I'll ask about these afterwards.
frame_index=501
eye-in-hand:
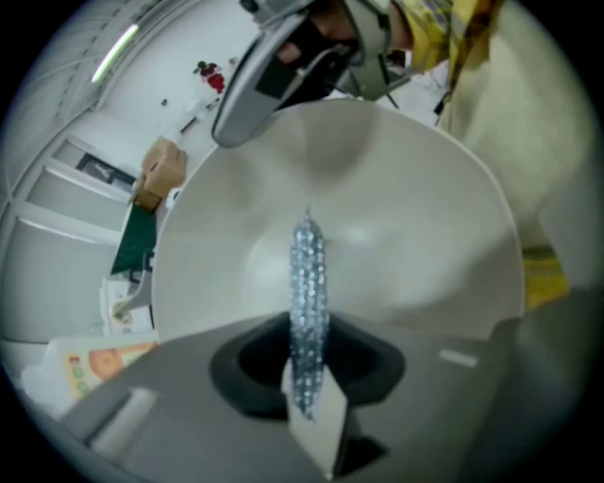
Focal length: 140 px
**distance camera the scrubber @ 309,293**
8.8 centimeters

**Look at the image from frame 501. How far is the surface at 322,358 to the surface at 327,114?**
18.1 centimeters

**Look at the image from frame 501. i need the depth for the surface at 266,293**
16.5 centimeters

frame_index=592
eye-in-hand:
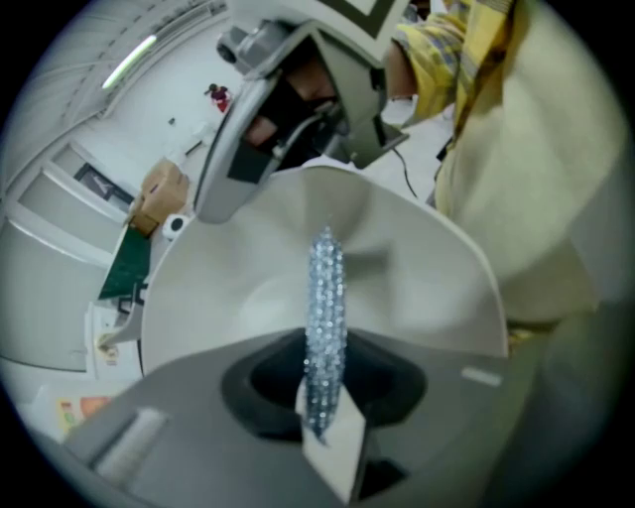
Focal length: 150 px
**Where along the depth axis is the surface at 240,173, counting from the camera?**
7.0 centimeters

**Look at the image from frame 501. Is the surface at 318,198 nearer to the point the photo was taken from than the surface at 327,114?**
nope

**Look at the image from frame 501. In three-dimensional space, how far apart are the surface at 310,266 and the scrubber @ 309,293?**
1.8 centimeters

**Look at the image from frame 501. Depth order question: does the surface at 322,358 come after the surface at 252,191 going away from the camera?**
nope

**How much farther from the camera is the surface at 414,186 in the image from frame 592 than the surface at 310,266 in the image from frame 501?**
103.6 centimeters

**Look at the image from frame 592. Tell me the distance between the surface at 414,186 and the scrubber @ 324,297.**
148.7 centimeters

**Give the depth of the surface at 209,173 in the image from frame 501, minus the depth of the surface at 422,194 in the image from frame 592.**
-96.4 centimeters

